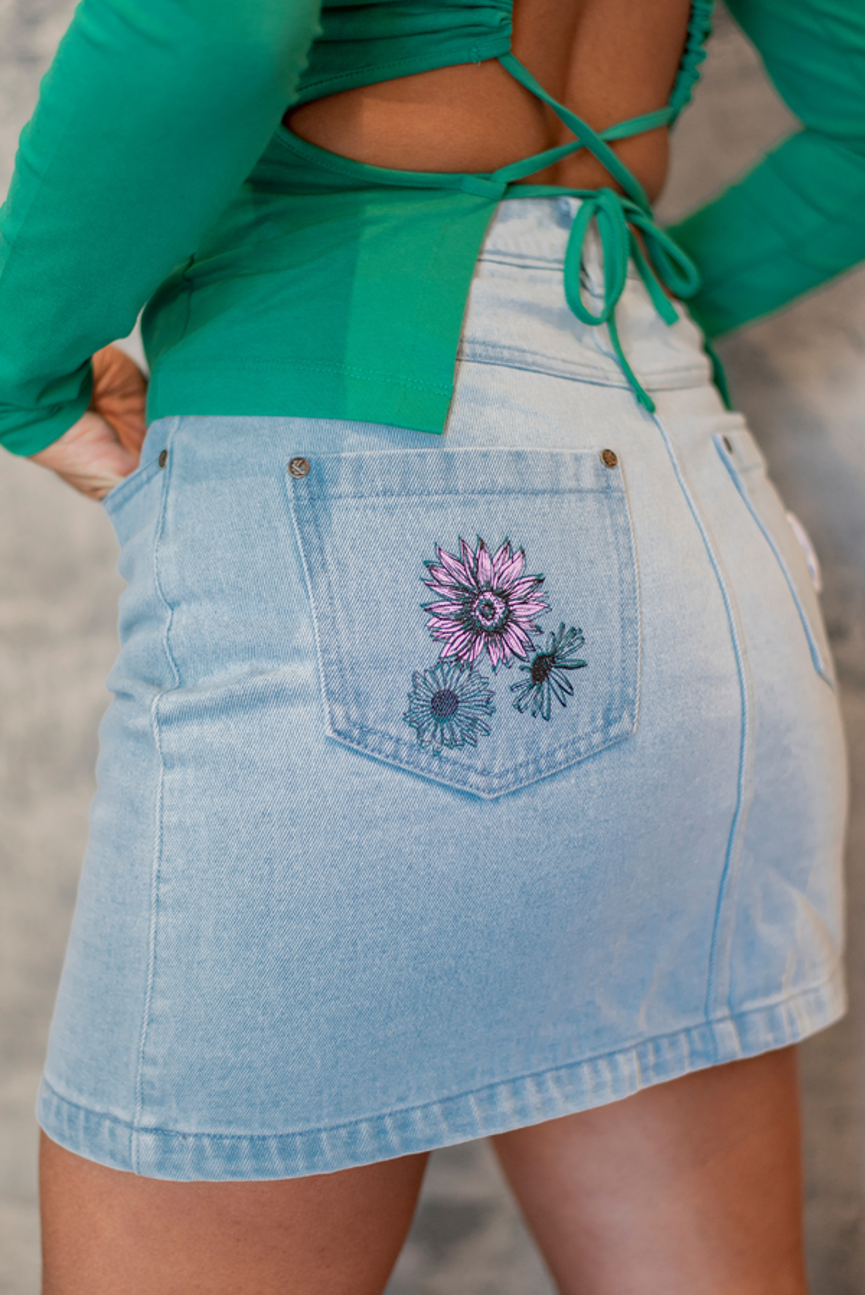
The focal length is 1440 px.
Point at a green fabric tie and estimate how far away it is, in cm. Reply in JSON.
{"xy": [607, 221], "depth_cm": 71.5}
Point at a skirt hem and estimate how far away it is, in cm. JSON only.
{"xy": [446, 1111], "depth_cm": 64.2}
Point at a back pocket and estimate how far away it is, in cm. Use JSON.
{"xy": [472, 607], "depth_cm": 61.6}
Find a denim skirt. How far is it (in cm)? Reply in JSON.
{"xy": [450, 759], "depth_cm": 60.7}
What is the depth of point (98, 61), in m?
0.545
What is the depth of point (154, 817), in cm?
61.9
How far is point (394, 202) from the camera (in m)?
0.667
